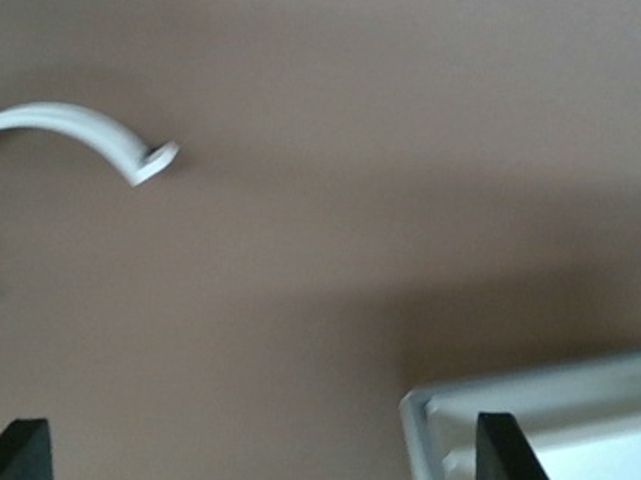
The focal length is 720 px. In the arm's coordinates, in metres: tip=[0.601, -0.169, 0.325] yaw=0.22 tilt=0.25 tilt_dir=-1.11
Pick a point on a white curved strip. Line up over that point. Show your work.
White curved strip: pixel (95, 130)
Where the gripper would land: (266, 95)
Gap right in the image ≈ -0.110 m
Gap up in the image ≈ -0.016 m
Image right, in the arm's axes = (cos(yaw), sin(yaw)) = (cos(0.22), sin(0.22)) = (0.976, 0.218)
Image up, in the arm's axes = (-sin(yaw), cos(yaw)) = (-0.218, 0.976)
Move = gap right * image right + gap up * image up = -0.110 * (0.976, 0.218) + (-0.016) * (-0.218, 0.976) = (-0.104, -0.040) m
Target = tip + move = (0.601, -0.169) + (-0.104, -0.040) = (0.497, -0.209) m
Length of the move = sqrt((-0.104)^2 + (-0.040)^2) = 0.111 m
Lined up before moving (within 0.02 m)? 0.111 >= 0.02, so no
